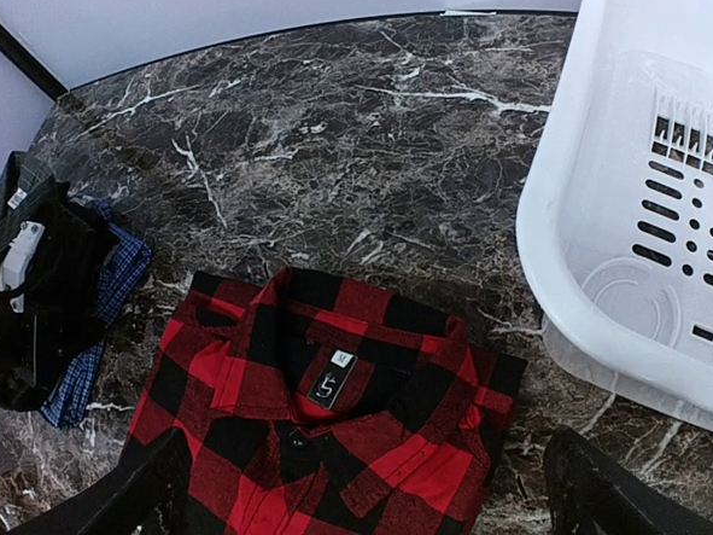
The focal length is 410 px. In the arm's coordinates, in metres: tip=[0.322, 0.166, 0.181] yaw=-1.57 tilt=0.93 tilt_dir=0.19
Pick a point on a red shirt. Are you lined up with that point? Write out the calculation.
Red shirt: pixel (338, 407)
Spot straight below the gripper: (427, 443)
Offset right in the image ~ -0.053 m
Offset up in the image ~ 0.022 m
Image right, in the arm's axes = (cos(yaw), sin(yaw)) = (cos(-1.57), sin(-1.57)) = (0.001, -1.000)
Image up, in the arm's axes = (-sin(yaw), cos(yaw)) = (1.000, 0.001)
Move = offset right * image right + offset up * image up = -0.053 * (0.001, -1.000) + 0.022 * (1.000, 0.001) = (0.022, 0.053) m
Goal = tip + move = (0.322, 0.166) + (0.022, 0.053) = (0.344, 0.219) m
Distance to move = sqrt(0.022**2 + 0.053**2) = 0.057 m
Lined up (within 0.02 m)? 0.057 >= 0.02, so no
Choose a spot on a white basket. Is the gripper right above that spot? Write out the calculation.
White basket: pixel (641, 214)
Spot straight below the gripper: (427, 443)
Offset right in the image ~ 0.158 m
Offset up in the image ~ 0.131 m
Image right, in the arm's axes = (cos(yaw), sin(yaw)) = (cos(-1.57), sin(-1.57)) = (0.001, -1.000)
Image up, in the arm's axes = (-sin(yaw), cos(yaw)) = (1.000, 0.001)
Move = offset right * image right + offset up * image up = 0.158 * (0.001, -1.000) + 0.131 * (1.000, 0.001) = (0.131, -0.158) m
Goal = tip + move = (0.322, 0.166) + (0.131, -0.158) = (0.453, 0.008) m
Distance to move = sqrt(0.131**2 + (-0.158)**2) = 0.205 m
Lined up (within 0.02 m)? 0.205 >= 0.02, so no
